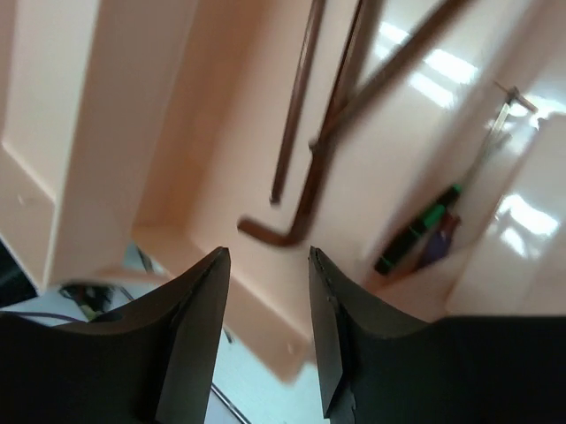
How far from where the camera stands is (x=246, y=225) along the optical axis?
233 millimetres

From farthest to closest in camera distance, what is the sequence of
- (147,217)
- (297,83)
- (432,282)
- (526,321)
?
(432,282), (147,217), (297,83), (526,321)

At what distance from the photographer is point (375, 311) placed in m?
0.08

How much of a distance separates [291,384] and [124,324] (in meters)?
0.14

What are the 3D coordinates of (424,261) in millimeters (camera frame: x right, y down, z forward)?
(118, 36, 287)

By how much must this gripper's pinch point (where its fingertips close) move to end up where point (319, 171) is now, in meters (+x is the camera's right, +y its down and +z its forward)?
(0.027, -0.043, 0.050)

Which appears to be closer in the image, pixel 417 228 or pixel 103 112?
pixel 103 112

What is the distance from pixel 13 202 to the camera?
0.22m

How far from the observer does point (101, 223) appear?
18.2 cm

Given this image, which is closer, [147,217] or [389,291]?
[147,217]

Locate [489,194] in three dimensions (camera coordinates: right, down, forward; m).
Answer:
(0.158, -0.017, 0.262)

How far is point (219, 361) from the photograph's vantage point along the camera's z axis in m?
0.45

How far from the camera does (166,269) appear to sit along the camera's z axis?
0.739 feet

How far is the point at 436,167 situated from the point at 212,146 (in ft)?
0.58

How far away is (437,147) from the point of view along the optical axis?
16.9 cm

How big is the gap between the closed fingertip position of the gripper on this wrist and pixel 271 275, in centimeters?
8.3

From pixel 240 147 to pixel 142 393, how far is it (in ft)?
0.60

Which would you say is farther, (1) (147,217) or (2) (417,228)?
(2) (417,228)

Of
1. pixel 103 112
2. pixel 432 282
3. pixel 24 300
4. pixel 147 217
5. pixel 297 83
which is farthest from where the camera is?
pixel 24 300

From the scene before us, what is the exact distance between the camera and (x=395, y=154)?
0.18m

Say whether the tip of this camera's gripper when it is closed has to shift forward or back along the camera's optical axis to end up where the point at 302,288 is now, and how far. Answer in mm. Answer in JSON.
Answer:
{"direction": "forward", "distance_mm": 67}

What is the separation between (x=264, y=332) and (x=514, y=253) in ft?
0.61

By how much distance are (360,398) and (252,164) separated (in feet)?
0.59

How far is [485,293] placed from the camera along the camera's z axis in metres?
0.26

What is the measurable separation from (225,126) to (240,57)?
44 mm

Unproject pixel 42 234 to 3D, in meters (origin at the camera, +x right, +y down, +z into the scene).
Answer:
(-0.142, 0.010, 0.202)

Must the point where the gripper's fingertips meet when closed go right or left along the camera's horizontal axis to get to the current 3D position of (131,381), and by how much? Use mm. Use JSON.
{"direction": "left", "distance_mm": 19}
